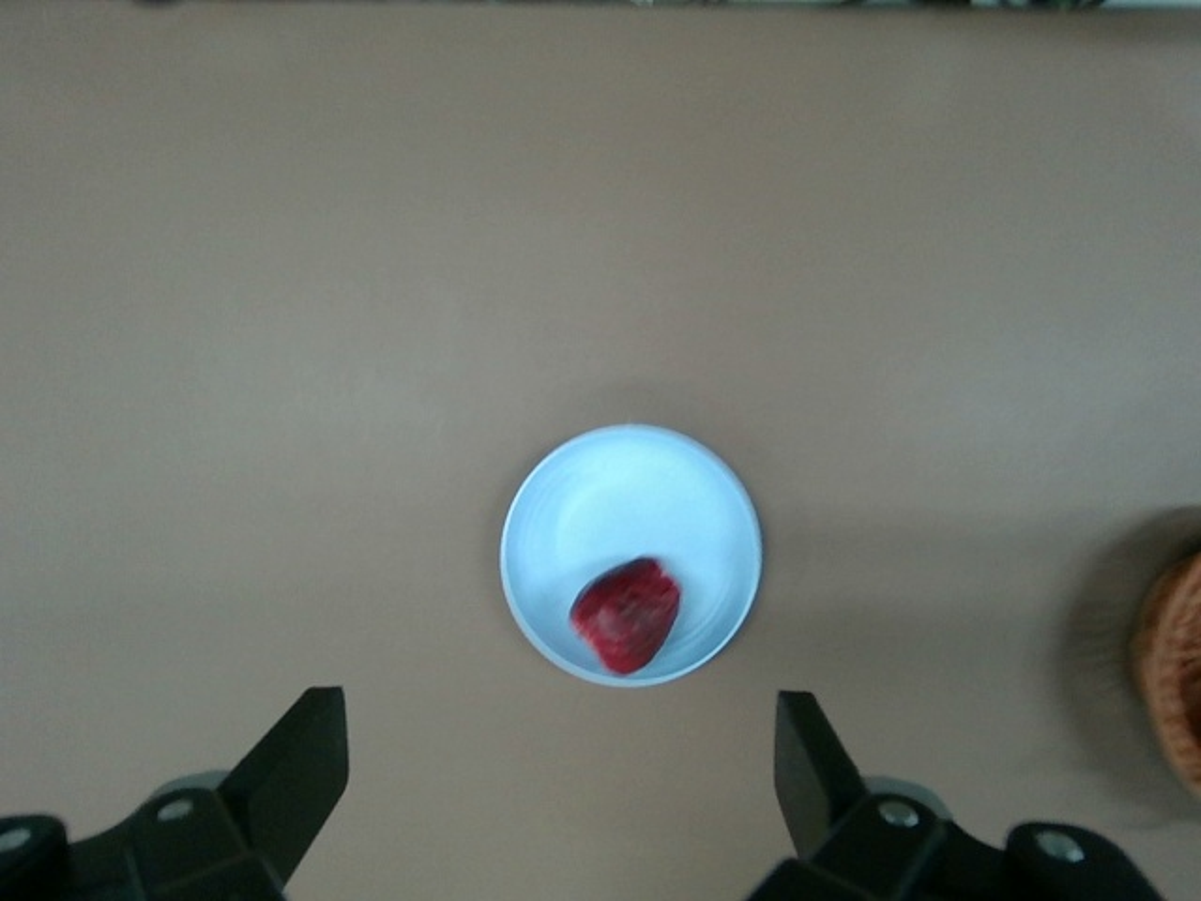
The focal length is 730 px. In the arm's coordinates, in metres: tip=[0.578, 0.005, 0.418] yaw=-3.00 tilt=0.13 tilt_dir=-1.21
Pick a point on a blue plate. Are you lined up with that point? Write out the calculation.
Blue plate: at (627, 492)
Spot straight below the gripper: (610, 555)
Error right in the picture ≈ 0.014 m
Error up in the picture ≈ 0.050 m
Picture right, in the arm's axes = (cos(yaw), sin(yaw)) = (cos(-3.00), sin(-3.00)) = (-0.990, -0.141)
Picture up, in the arm's axes = (-sin(yaw), cos(yaw)) = (0.141, -0.990)
Move = error right × picture right + error up × picture up = 0.014 × (-0.990, -0.141) + 0.050 × (0.141, -0.990) = (-0.007, -0.051) m
New position = tip + move = (0.578, 0.005) + (-0.007, -0.051) = (0.571, -0.046) m
Distance to move = √((-0.007)² + (-0.051)²) = 0.051 m
Lined up (within 0.02 m)? 0.051 ≥ 0.02, so no
